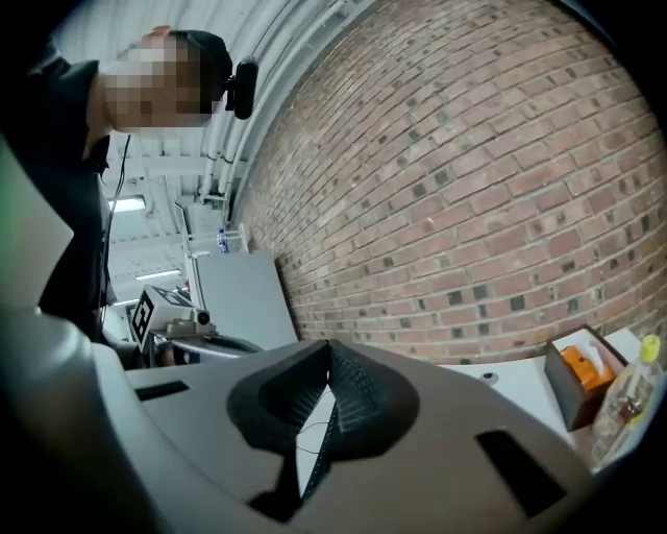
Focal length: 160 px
I need to know which of point (252, 166) and point (266, 363) is farther from the camera.
A) point (266, 363) B) point (252, 166)
-> B
Distance of point (205, 162) from the lens?
A) 19.3 inches B) 42.1 inches
-> B
Point (267, 191) vs point (423, 213): is the first one nearer the camera?
A) No B) Yes
-> A
which is deeper point (310, 336) or point (194, 204)
A) point (310, 336) B) point (194, 204)
-> B
need distance point (194, 204) to point (205, 162)
A) 44.3 inches B) 76.9 inches C) 25.5 inches D) 14.7 inches
-> C
